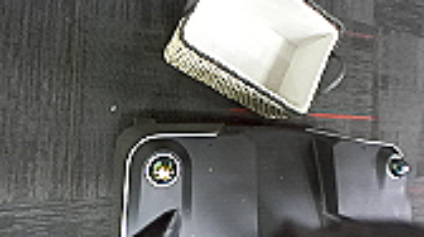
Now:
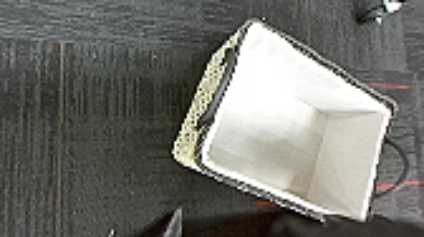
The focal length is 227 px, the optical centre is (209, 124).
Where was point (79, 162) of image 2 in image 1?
[90, 50]
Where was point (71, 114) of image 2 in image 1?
[86, 12]
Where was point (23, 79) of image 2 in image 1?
out of view
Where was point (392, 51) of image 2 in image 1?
[361, 5]
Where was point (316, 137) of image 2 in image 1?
[284, 62]
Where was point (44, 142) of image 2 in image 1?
[64, 30]
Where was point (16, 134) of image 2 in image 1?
[43, 20]
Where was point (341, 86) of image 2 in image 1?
[300, 6]
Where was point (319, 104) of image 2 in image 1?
[287, 33]
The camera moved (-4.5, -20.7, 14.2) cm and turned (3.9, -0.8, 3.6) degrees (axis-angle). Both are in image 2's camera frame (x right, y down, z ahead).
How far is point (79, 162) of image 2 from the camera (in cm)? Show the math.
Match in image 1: (90, 50)
Lens distortion: small
With the camera's turn undone = (90, 50) rotated by (-3.9, 0.8, -3.6) degrees = (92, 74)
Shift in y = 74 − 162 = -88 px
Pixels from centre = 74 − 124 = -50 px
Depth = (focal length × move down − pixels from centre × move ahead) ÷ shift = (227 × (-20.7) − (-50) × 14.2) ÷ (-88) = (-4698.9 − (-710)) ÷ (-88) = -3988.9 ÷ (-88) = 45.3 cm
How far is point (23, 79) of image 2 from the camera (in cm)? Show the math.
Match in image 1: out of view, so can't triangulate
Estimated depth ≈ 42.9 cm
